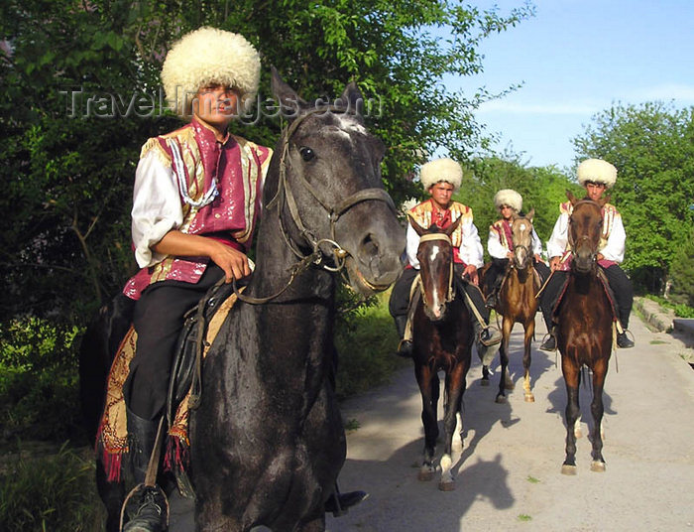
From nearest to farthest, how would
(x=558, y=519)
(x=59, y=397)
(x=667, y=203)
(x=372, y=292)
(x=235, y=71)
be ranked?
(x=372, y=292) < (x=235, y=71) < (x=558, y=519) < (x=59, y=397) < (x=667, y=203)

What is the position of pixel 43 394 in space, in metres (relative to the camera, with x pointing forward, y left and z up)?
(7.48, 3.17, -1.34)

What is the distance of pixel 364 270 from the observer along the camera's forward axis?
8.34 feet

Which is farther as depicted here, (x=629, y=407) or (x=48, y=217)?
(x=629, y=407)

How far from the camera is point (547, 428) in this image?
9.11 metres

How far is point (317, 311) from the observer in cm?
302

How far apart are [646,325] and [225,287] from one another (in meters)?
20.7

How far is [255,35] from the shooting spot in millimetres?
8414

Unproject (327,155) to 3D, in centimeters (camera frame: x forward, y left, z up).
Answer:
(283, 8, 44)

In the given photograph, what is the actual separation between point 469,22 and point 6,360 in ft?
23.7

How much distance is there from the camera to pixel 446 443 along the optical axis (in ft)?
23.1

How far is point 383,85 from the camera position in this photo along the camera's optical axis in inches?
345

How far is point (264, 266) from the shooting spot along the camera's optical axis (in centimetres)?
312

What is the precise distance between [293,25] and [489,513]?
5754 mm

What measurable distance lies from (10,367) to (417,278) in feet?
15.5

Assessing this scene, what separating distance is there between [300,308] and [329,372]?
68cm

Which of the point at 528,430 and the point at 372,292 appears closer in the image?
the point at 372,292

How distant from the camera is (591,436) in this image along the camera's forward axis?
8.58 metres

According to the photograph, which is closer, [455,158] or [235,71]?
[235,71]

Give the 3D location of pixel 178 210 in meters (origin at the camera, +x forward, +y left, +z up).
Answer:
(3.40, 0.80, 0.26)

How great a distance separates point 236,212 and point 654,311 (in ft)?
77.9

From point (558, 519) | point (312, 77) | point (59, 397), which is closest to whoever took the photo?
point (558, 519)

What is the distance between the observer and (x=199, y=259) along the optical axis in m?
3.57
